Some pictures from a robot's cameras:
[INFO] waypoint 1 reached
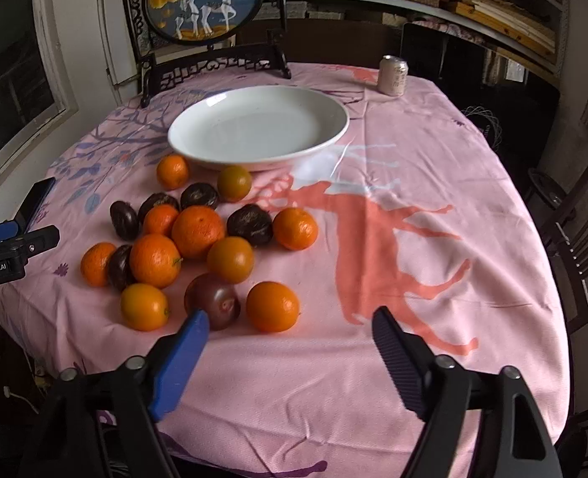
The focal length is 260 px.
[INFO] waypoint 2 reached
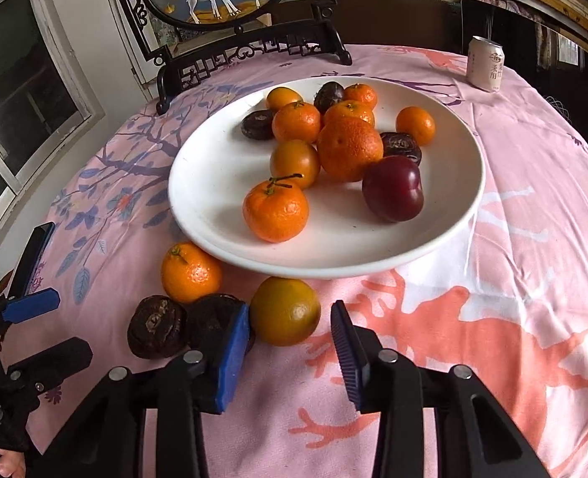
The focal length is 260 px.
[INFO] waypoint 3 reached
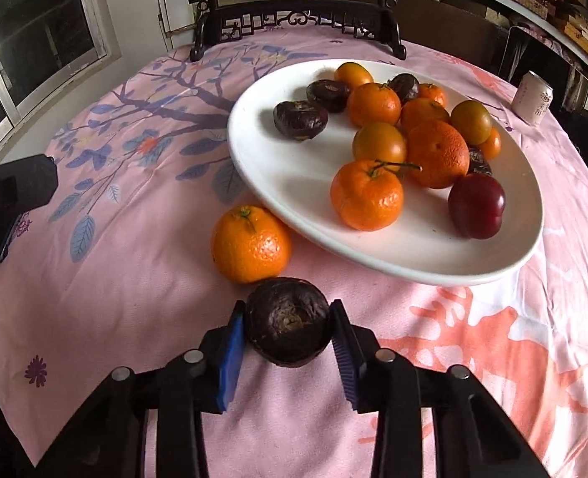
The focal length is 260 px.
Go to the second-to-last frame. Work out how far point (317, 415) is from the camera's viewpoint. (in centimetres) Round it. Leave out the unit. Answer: 11
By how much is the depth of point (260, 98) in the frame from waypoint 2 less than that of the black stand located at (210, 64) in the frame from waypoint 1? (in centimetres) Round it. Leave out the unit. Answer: 28
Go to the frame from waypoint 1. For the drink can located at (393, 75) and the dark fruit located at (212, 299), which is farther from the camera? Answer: drink can
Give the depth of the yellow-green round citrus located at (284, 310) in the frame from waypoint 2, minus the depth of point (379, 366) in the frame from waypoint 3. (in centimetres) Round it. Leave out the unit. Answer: 4
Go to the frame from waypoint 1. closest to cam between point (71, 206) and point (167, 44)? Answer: point (71, 206)
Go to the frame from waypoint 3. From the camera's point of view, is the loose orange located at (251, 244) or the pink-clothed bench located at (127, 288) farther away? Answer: pink-clothed bench
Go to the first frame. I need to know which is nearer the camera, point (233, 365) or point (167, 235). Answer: point (233, 365)
